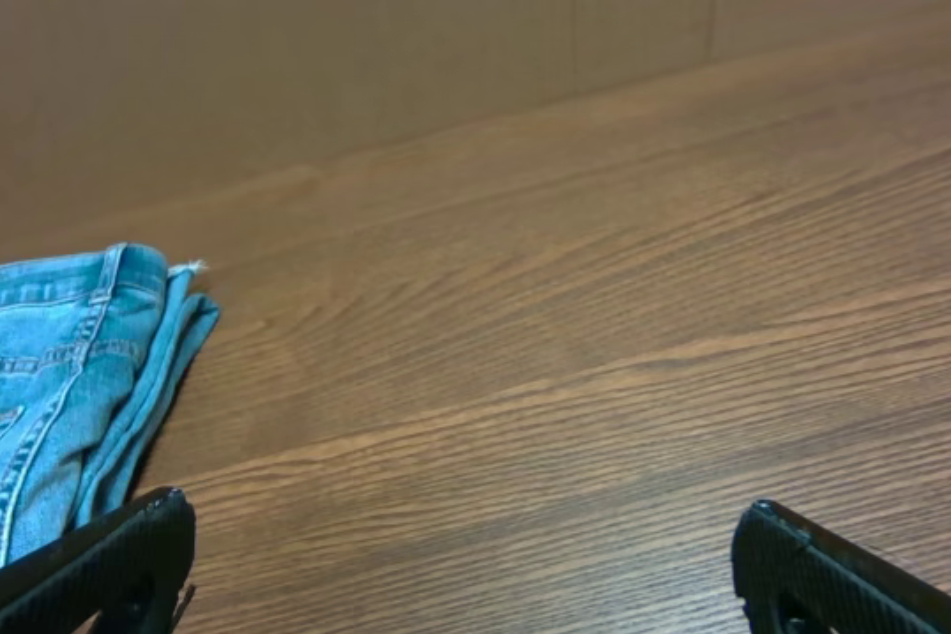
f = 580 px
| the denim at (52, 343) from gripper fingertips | 340 millimetres. |
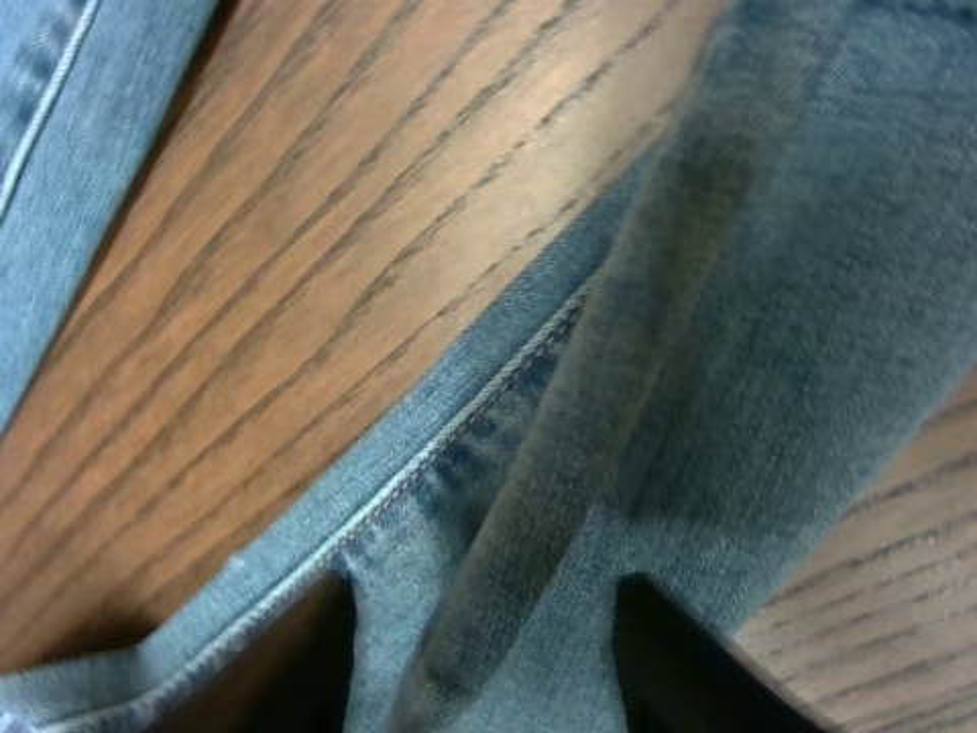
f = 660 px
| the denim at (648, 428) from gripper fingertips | 41 millimetres. |
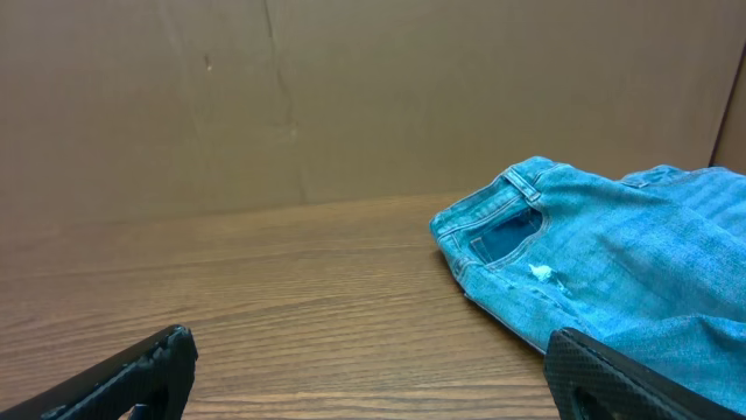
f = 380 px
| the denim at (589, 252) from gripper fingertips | 302 millimetres. |
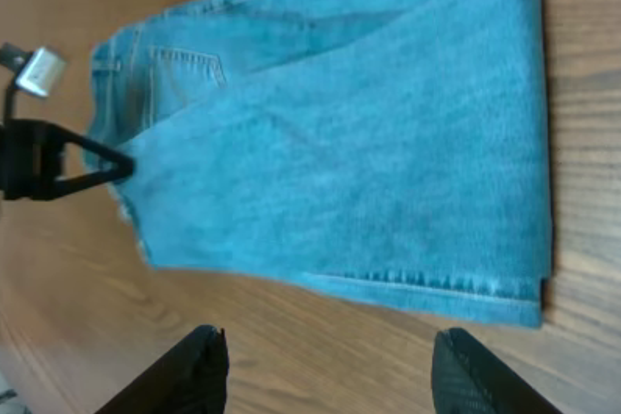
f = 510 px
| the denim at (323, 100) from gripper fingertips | 316 millimetres. |
